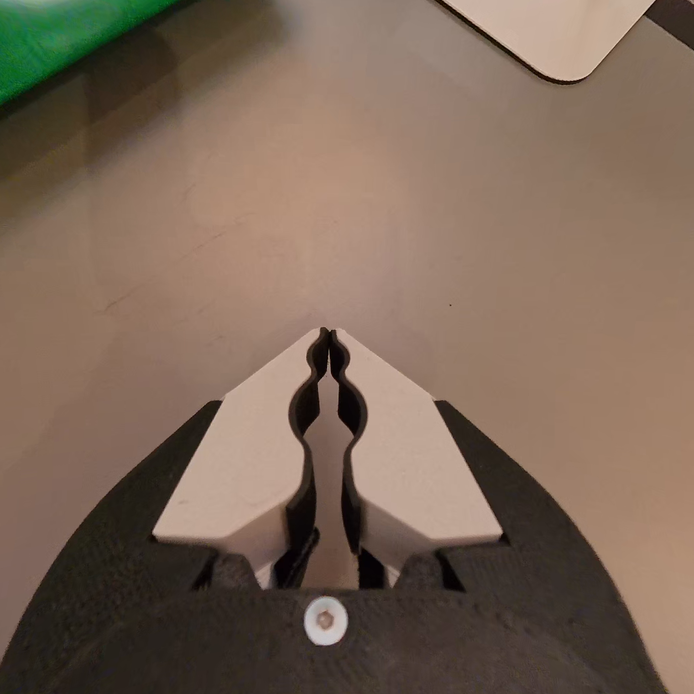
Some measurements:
<question>Of pixel (49, 64) and pixel (491, 145), which is a longer way from the camera?
[A] pixel (491, 145) [B] pixel (49, 64)</question>
<answer>[A] pixel (491, 145)</answer>
<question>Can you tell how far pixel (102, 559) is from the camera?
[A] 0.09 meters [B] 0.06 meters</question>
<answer>[B] 0.06 meters</answer>
<question>How far from the camera would you say pixel (339, 463) is?
[A] 0.70 meters [B] 0.17 meters [C] 0.35 meters [D] 0.09 meters</question>
<answer>[B] 0.17 meters</answer>
